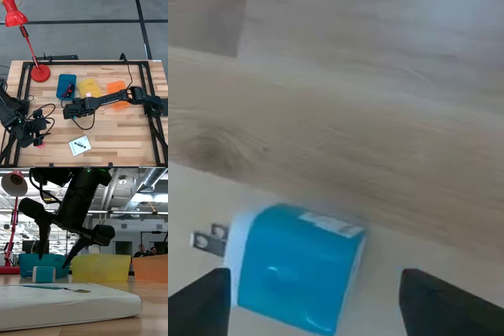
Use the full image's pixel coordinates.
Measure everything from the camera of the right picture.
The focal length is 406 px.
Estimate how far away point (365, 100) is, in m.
0.14
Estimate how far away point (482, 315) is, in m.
0.07
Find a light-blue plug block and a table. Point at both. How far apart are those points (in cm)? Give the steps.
Light-blue plug block: at (295, 266), depth ~ 12.2 cm
Table: at (477, 135), depth ~ 12.6 cm
Difference across the image ~ 7.0 cm
Depth difference = 12.6 - 12.2 = 0.4 cm
Straight-line distance = sqrt(difference across the image**2 + depth difference**2) = sqrt(7.0**2 + 0.4**2) = 7.0 cm
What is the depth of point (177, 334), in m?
0.07
